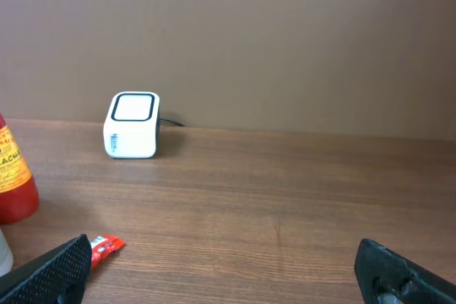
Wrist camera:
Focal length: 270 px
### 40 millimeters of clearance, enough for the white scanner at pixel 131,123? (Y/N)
N

